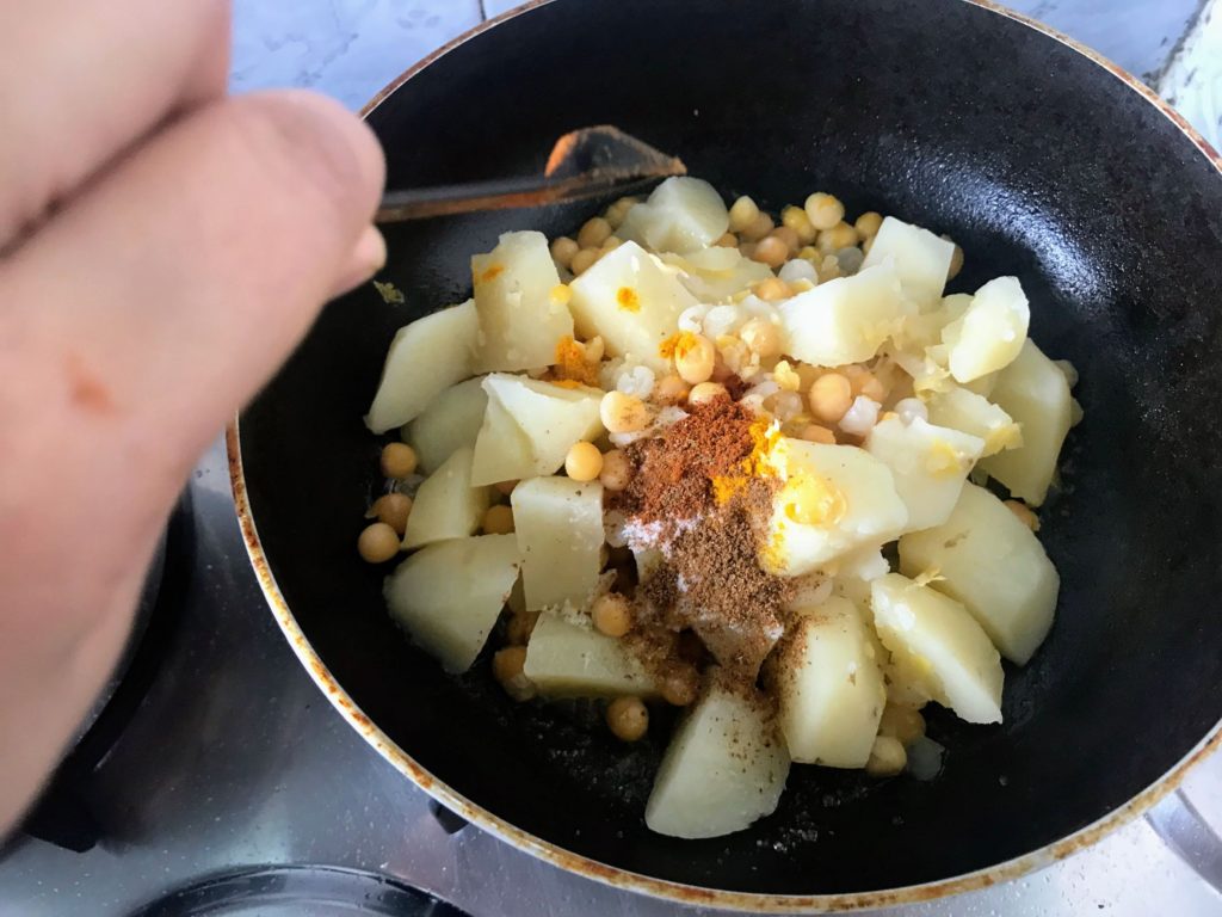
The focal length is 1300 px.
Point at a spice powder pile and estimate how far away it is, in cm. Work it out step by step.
Pixel: (707, 541)
Edge pixels: (699, 404), (728, 675)
Apparent span = sqrt((728 - 699)^2 + (675 - 404)^2) = 273 px
Real span: about 7.0 cm
Distance = focal length * real span / apparent span = 1300 * 7.0 / 273 = 33.3 cm
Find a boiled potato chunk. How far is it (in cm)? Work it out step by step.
Pixel: (989, 570)
Edge pixels: (946, 521), (1047, 634)
Apparent span = sqrt((1047 - 946)^2 + (634 - 521)^2) = 152 px
Real span: about 4.0 cm
Distance = focal length * real span / apparent span = 1300 * 4.0 / 152 = 34.2 cm
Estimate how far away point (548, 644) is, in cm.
33.2
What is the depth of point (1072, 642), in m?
0.349
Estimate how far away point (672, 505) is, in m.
0.333
